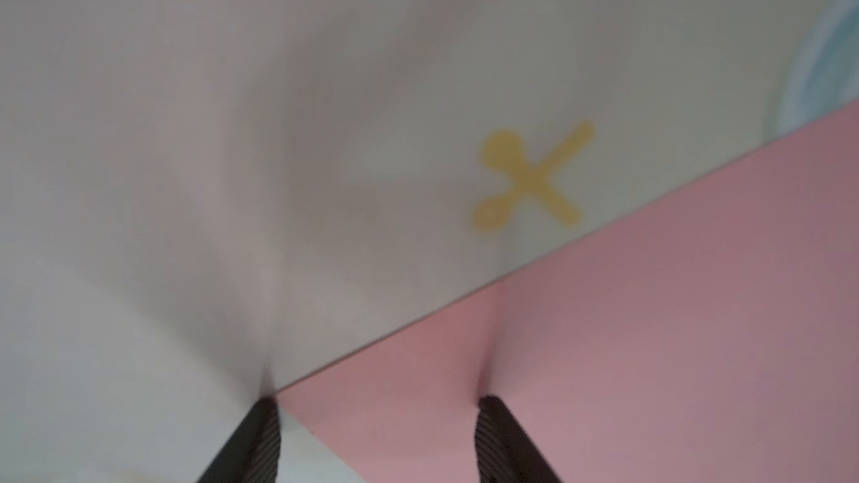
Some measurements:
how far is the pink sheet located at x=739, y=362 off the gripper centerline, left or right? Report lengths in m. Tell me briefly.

Best guess: 0.081m right.

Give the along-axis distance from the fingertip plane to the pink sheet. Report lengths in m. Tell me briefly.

0.006m along the approach axis.

